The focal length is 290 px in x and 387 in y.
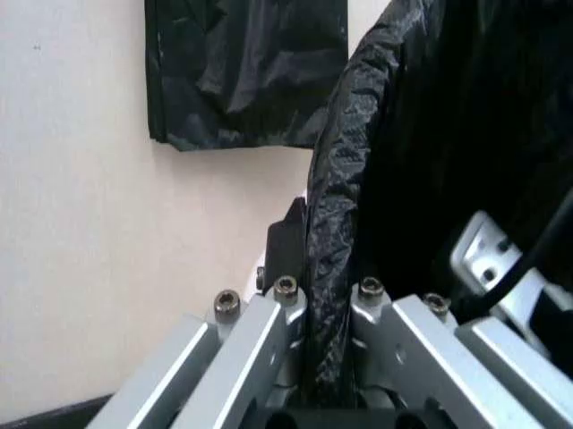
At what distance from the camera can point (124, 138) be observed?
17.78 inches

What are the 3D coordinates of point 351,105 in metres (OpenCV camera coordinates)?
(0.024, -0.029, 0.100)

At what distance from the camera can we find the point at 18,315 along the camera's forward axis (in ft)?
1.49

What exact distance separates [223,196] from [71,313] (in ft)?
0.94

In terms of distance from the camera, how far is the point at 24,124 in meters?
0.41

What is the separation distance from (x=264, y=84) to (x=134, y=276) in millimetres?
329

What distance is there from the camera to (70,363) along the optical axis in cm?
49.6

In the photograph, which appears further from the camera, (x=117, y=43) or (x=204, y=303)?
(x=204, y=303)

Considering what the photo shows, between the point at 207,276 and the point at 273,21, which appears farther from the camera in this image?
the point at 207,276

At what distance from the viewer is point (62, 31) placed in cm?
39.7

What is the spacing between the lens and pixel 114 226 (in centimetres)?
47.4

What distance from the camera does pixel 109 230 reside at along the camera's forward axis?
0.47 m

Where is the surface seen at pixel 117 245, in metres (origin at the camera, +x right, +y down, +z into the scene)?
(-0.274, 0.034, 0.482)

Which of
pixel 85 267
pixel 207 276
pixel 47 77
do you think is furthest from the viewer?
pixel 207 276

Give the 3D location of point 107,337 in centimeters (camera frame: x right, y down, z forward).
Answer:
(-30.7, 15.7, 50.9)

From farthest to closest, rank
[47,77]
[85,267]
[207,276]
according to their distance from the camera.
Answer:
[207,276], [85,267], [47,77]

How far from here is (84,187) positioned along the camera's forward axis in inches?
17.61

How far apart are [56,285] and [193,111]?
11.91 inches

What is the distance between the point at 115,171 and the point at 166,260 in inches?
5.44

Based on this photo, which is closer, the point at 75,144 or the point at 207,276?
the point at 75,144

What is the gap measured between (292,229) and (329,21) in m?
0.36

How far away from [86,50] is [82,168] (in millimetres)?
128

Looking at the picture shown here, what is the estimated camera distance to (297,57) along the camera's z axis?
1.376 feet
